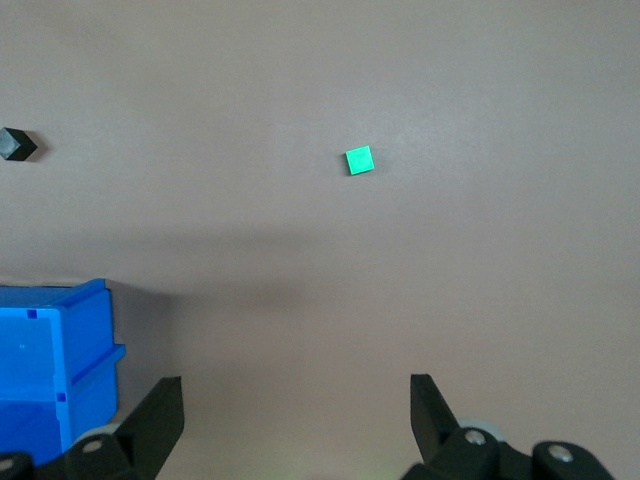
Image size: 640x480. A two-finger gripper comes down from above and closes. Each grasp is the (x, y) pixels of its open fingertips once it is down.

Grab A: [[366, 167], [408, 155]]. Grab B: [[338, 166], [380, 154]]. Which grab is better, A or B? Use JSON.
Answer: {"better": "B", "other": "finger_hits_object"}

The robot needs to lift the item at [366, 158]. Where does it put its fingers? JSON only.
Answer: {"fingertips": [[341, 165], [377, 156]]}

